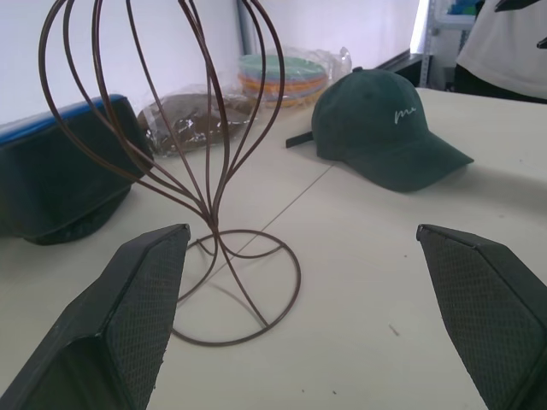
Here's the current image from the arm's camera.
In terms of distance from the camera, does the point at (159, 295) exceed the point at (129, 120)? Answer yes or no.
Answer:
no
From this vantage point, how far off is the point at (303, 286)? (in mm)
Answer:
approximately 342 mm
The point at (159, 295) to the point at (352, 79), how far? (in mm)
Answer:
approximately 492 mm
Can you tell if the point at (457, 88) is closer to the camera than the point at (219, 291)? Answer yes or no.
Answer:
no
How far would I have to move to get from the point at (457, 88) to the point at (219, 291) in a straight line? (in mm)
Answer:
approximately 878 mm
